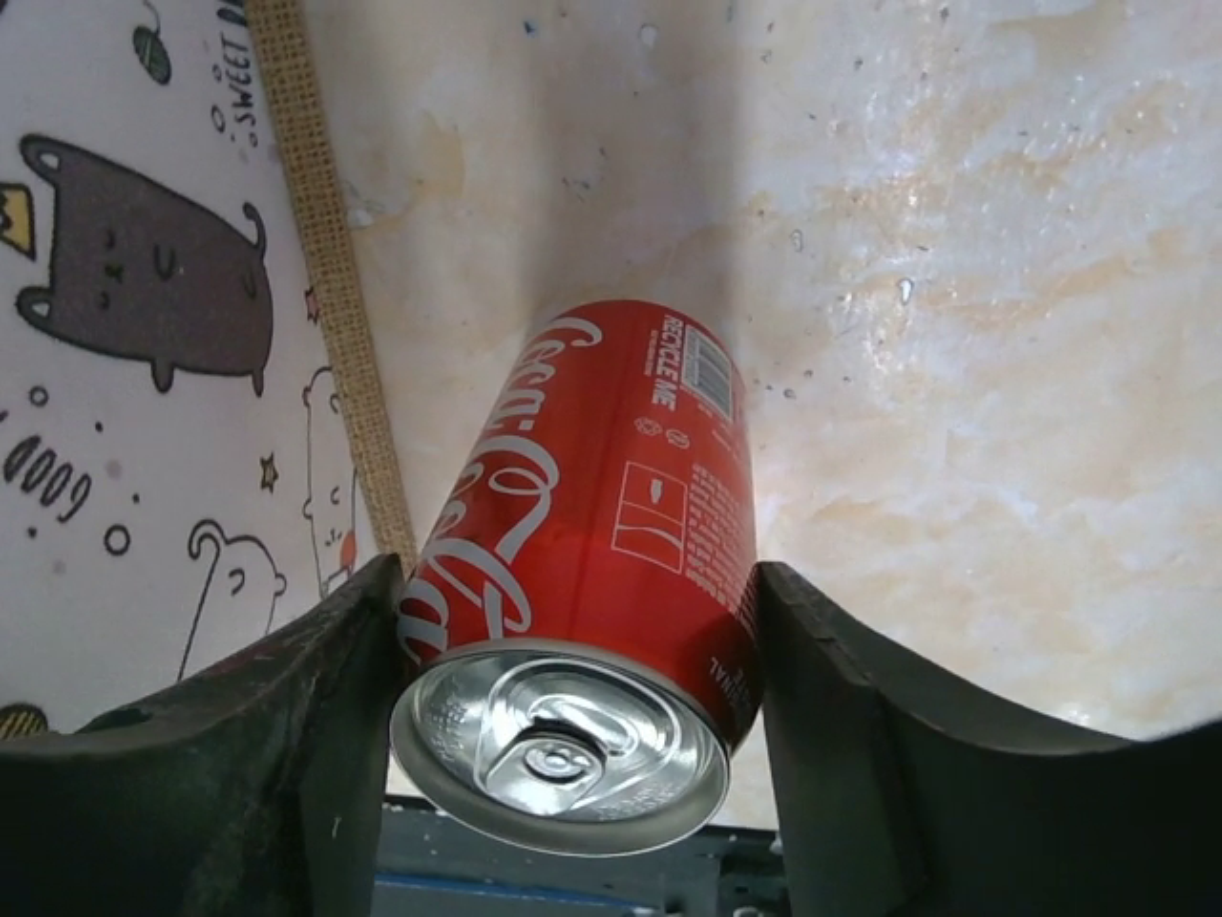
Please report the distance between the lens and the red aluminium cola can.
0.109 m

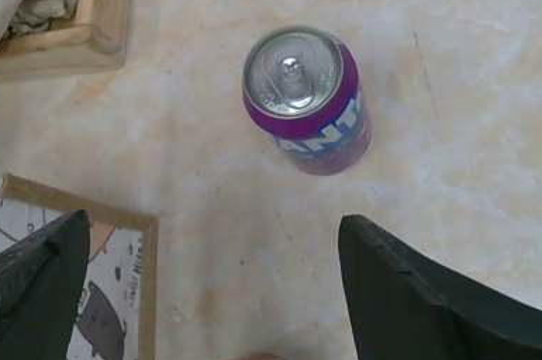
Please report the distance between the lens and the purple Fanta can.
0.290 m

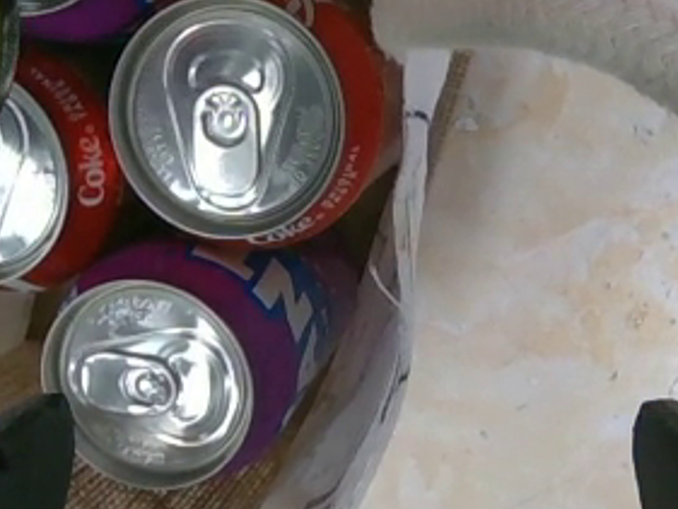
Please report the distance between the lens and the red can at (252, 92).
0.207 m

